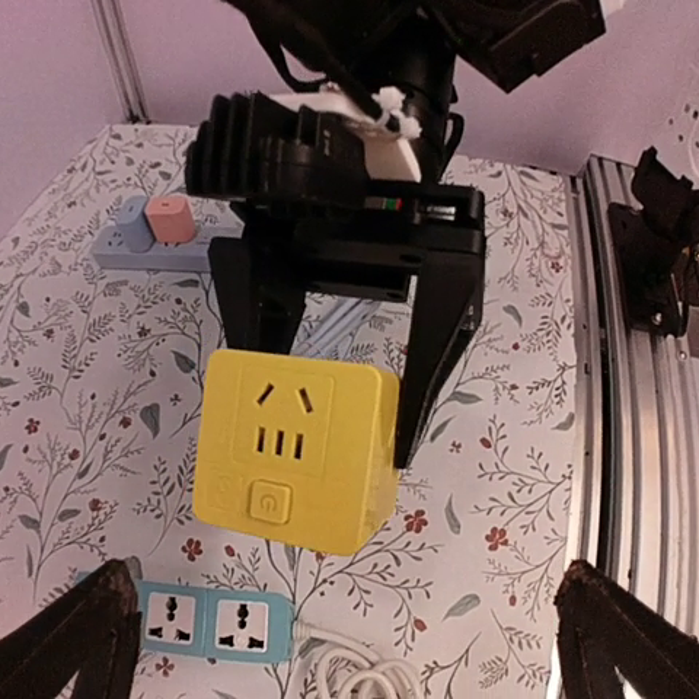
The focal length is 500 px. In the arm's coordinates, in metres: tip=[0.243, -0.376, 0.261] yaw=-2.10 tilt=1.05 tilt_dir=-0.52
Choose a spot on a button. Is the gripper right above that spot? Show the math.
Button: pixel (270, 498)
Going straight down, the gripper lands at: (348, 635)
Offset right in the image: about -0.024 m
Offset up in the image: about 0.035 m
Image right, in the arm's axes = (cos(yaw), sin(yaw)) = (cos(-2.10), sin(-2.10)) = (-0.505, -0.863)
Image up, in the arm's axes = (-sin(yaw), cos(yaw)) = (0.863, -0.505)
Move = offset right * image right + offset up * image up = -0.024 * (-0.505, -0.863) + 0.035 * (0.863, -0.505) = (0.042, 0.003) m
Goal = tip + move = (0.243, -0.376) + (0.042, 0.003) = (0.285, -0.373) m
Length of the move = sqrt(0.042^2 + 0.003^2) = 0.042 m
Lined up (within 0.02 m)? 0.042 >= 0.02, so no
